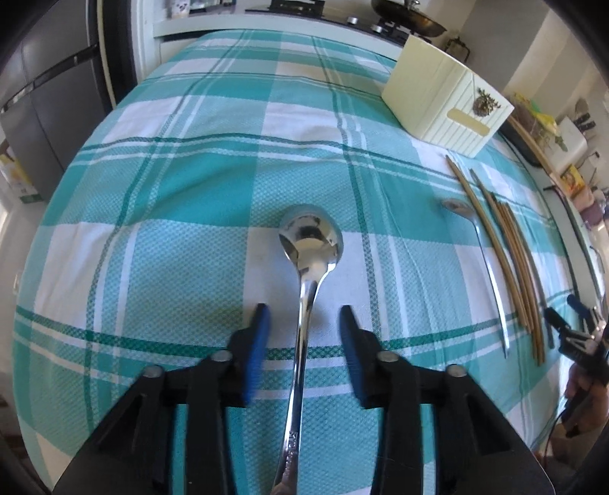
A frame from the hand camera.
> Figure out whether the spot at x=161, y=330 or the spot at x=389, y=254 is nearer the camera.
spot at x=161, y=330
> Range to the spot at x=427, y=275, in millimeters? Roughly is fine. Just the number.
160
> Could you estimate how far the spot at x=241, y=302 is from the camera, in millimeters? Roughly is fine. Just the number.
124
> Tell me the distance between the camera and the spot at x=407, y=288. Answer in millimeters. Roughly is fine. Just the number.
151
